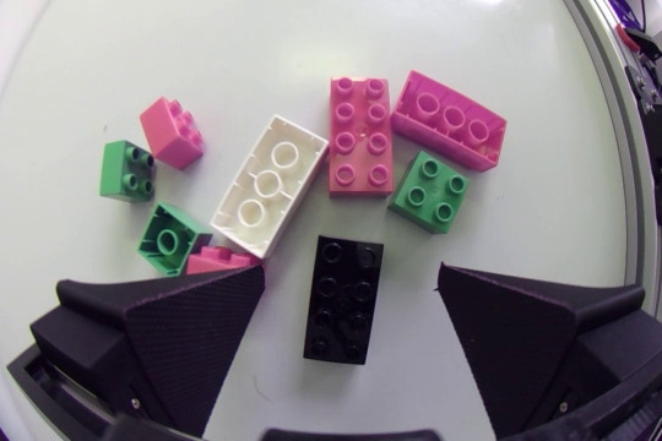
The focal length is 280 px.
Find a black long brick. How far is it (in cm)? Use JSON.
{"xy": [342, 300], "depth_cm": 12.3}
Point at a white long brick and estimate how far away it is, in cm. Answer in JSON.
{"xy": [270, 185], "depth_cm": 13.0}
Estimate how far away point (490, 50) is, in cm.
17.2
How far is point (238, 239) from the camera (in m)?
0.12
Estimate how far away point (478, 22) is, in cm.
17.6
